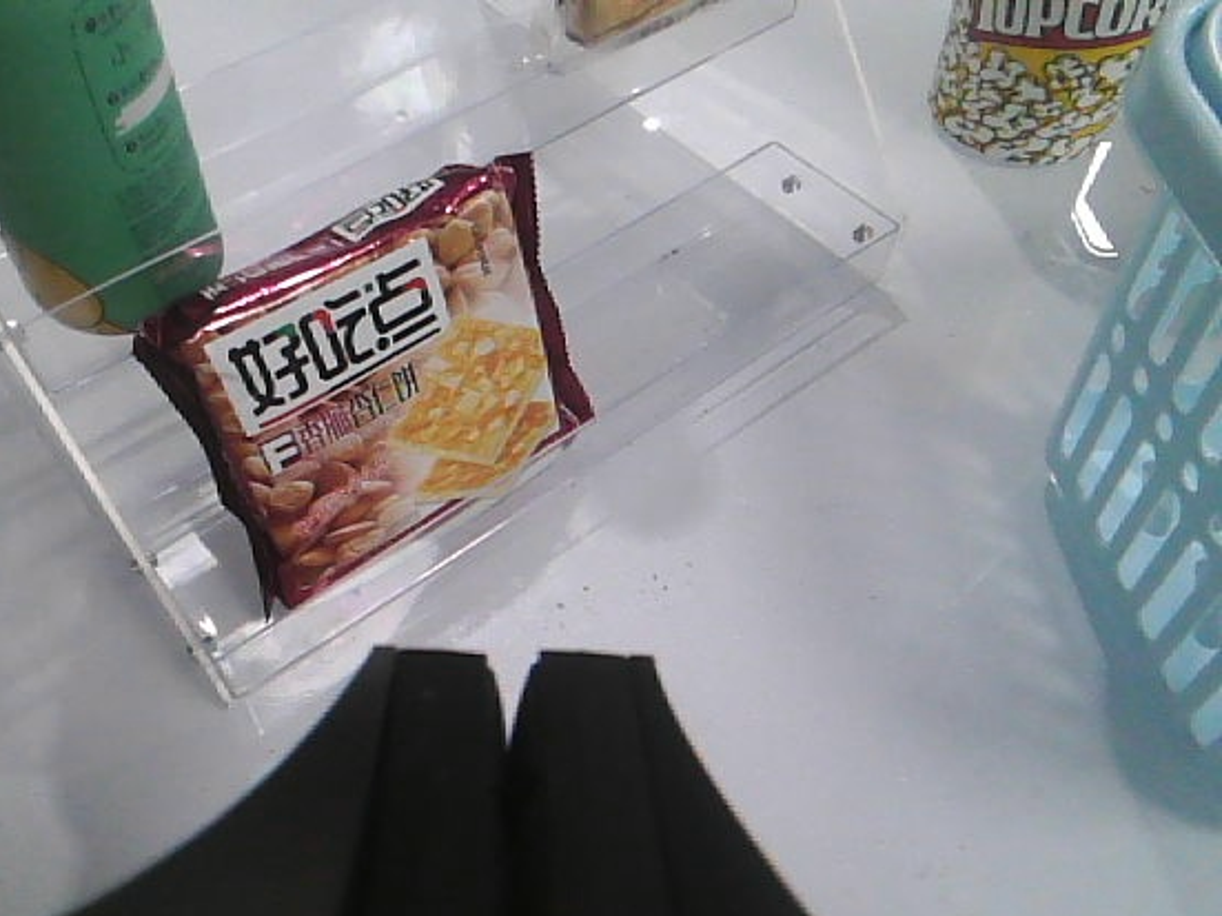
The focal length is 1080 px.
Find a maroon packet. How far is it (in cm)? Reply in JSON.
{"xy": [371, 378], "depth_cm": 36.3}
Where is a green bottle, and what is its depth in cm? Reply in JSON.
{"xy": [52, 94], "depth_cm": 29.1}
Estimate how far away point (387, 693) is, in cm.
10.6
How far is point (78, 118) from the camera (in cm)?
29.9
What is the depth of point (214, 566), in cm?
42.6
